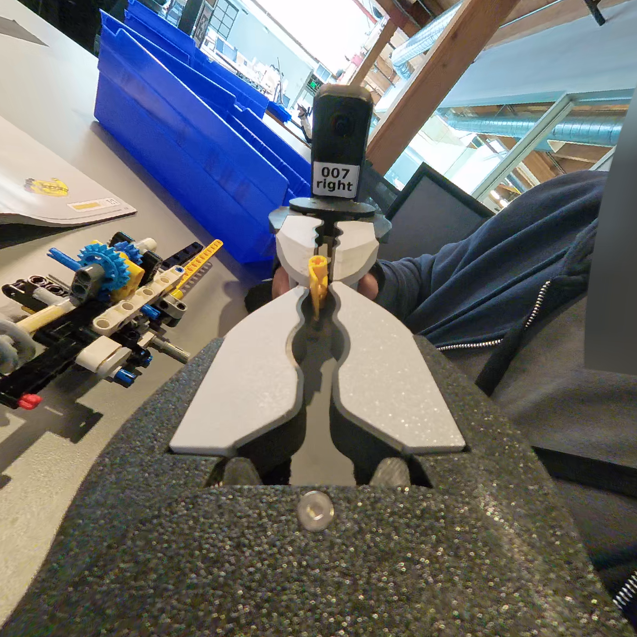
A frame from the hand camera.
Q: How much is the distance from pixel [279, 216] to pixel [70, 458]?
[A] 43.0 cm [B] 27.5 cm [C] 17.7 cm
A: C
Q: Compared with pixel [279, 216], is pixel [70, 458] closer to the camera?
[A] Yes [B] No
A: A
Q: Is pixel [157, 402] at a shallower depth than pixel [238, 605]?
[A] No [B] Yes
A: A
